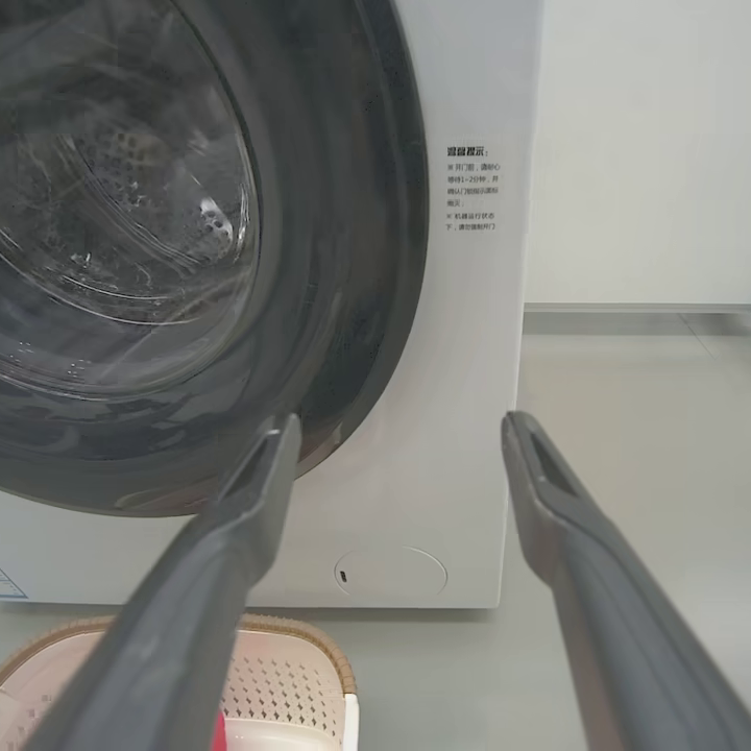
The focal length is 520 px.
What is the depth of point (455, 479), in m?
0.447
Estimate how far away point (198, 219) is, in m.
0.355
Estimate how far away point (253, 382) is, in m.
0.368
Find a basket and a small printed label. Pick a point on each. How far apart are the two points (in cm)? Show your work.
Basket: pixel (290, 700), depth ≈ 45.2 cm
Small printed label: pixel (476, 180), depth ≈ 30.1 cm
Difference across the image ≈ 41.4 cm
Depth difference = 45.2 − 30.1 = 15.1 cm
Straight-line distance = √(difference across the image² + depth difference²) = √(41.4² + 15.1²) = 44.1 cm
